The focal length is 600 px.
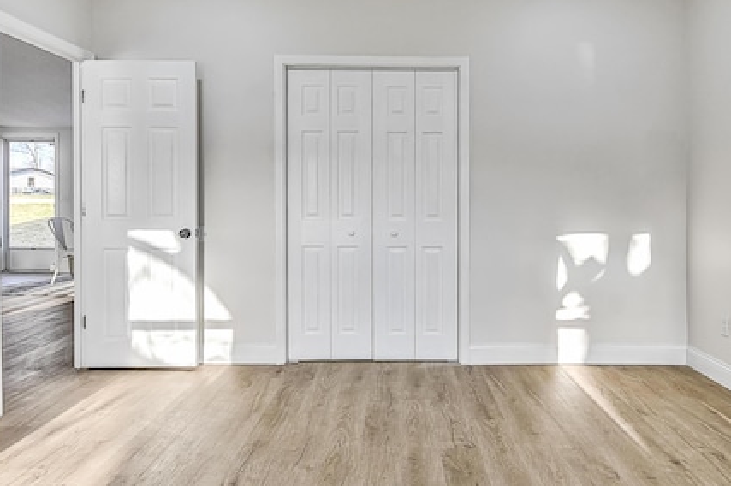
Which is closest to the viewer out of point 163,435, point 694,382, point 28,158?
point 163,435

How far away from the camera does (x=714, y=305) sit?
12.2 feet

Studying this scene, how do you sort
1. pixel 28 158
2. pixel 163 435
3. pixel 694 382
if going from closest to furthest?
pixel 163 435, pixel 694 382, pixel 28 158

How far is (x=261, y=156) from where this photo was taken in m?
4.17

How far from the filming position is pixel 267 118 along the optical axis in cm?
415

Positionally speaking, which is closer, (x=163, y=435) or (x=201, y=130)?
(x=163, y=435)

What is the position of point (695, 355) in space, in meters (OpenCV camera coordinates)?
(2.24, 0.76, 3.94)

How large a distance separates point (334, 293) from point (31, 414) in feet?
6.09

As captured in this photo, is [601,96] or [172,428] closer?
[172,428]

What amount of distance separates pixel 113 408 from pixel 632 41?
13.0 feet

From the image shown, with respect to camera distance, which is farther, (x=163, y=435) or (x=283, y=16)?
(x=283, y=16)

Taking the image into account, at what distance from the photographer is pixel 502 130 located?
13.2 ft

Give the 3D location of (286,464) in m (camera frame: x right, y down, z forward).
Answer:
(-0.33, 0.96, 2.73)

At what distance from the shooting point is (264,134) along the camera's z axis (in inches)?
164

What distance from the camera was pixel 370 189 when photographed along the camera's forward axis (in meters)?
4.19

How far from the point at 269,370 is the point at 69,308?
369 centimetres

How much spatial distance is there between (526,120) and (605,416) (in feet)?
6.48

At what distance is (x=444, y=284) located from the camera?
4.21 meters

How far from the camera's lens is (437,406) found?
3386 mm

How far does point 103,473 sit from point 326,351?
1793 millimetres

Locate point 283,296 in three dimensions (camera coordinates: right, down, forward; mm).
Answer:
(-554, 364, 4235)

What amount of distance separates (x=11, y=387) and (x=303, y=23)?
2.96 m

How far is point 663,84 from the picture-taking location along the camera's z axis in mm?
3933
